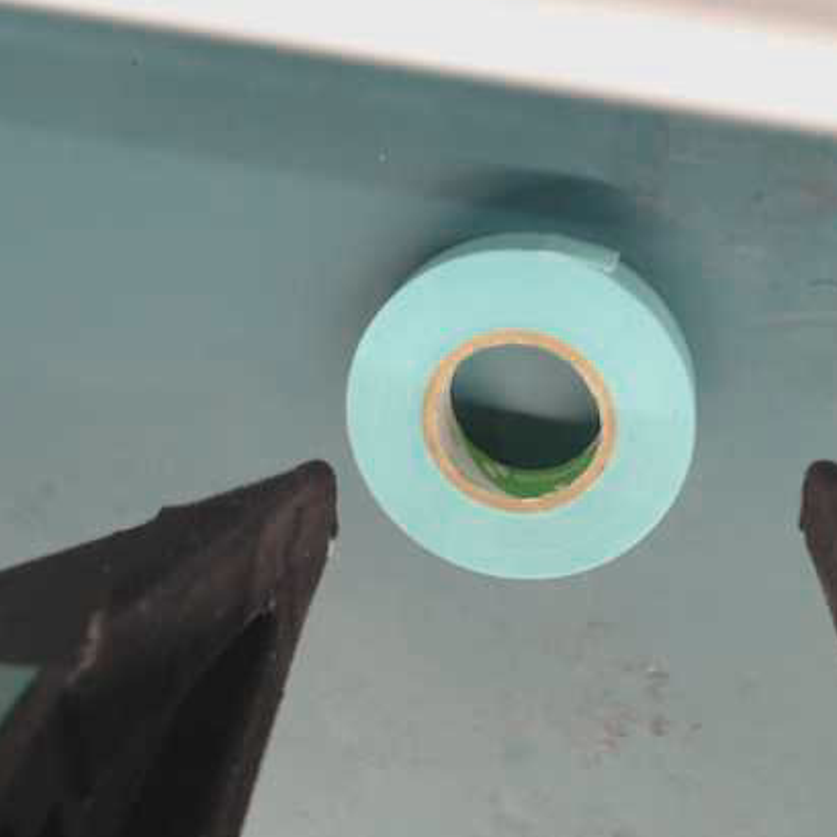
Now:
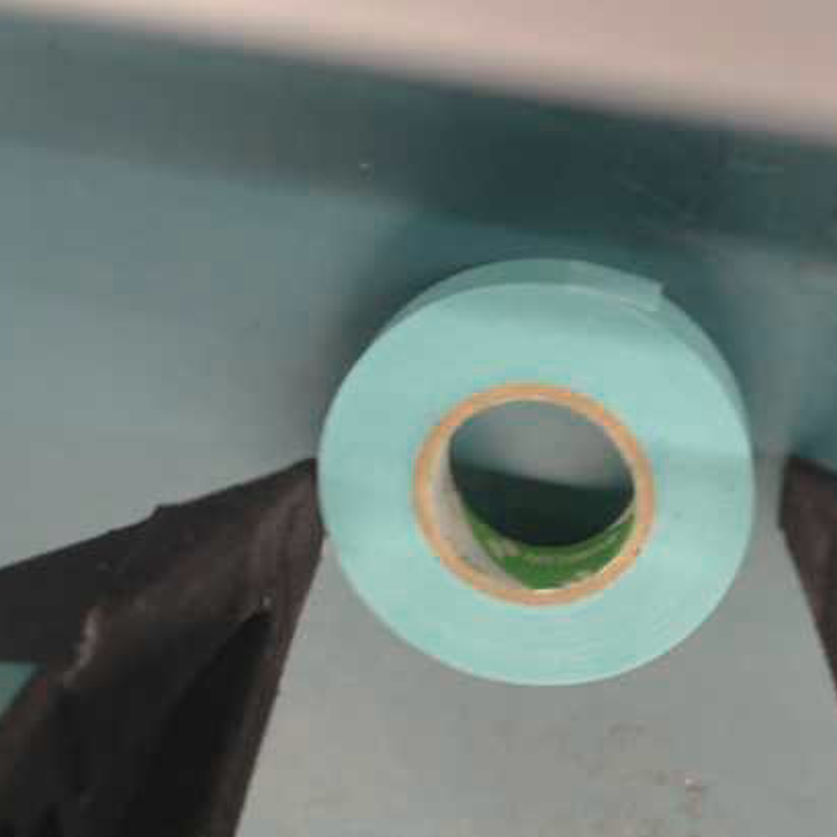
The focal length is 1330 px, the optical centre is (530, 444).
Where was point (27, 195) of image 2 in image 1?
[113, 183]
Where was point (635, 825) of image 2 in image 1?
[607, 706]
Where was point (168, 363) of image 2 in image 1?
[225, 319]
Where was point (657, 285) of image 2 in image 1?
[616, 253]
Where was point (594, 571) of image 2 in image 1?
[568, 484]
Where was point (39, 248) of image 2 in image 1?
[122, 226]
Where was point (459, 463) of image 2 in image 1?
[460, 400]
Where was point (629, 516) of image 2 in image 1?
[597, 441]
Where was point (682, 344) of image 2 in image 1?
[634, 299]
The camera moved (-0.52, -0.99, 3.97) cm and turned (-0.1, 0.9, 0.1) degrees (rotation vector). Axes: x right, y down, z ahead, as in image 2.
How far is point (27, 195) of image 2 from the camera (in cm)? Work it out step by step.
In image 1: (113, 183)
Lens distortion: small
Without the rotation = (113, 183) rotated by (0.1, -0.9, -0.1) degrees = (89, 180)
Parallax in x = 89 − 27 = 62 px
Pixels from centre = 89 − 530 = -441 px
Depth = (focal length × move right − pixels from centre × move ahead) / parallax = (1330 × (-0.52) − (-441) × 3.97) / 62 = (-691.6 − (-1750.77)) / 62 = 1059.17 / 62 = 17.1 cm
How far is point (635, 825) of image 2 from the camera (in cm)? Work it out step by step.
In image 1: (607, 706)
Lens distortion: small
Without the rotation = (607, 706) rotated by (0.1, -0.9, -0.1) degrees = (586, 703)
Parallax in y = 703 − 825 = -122 px
Pixels from centre = 703 − 444 = 259 px
Depth = (focal length × move down − pixels from centre × move ahead) / parallax = (1330 × (-0.99) − 259 × 3.97) / (-122) = (-1316.7 − 1028.23) / (-122) = -2344.93 / (-122) = 19.2 cm
